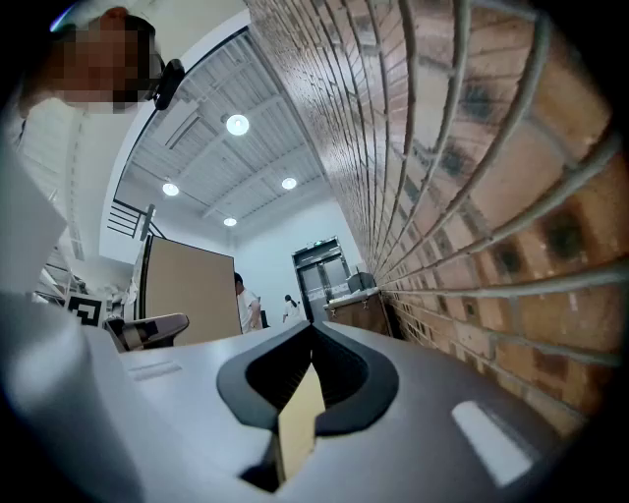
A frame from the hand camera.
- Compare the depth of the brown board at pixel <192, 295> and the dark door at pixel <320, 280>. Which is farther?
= dark door
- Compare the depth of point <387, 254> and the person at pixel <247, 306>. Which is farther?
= person at pixel <247, 306>
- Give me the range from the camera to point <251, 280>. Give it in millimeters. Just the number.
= 5843
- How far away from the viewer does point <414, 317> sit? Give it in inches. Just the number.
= 20.7
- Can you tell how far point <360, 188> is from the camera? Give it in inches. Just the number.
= 27.6
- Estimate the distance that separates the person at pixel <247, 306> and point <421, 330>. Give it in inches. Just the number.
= 61.4
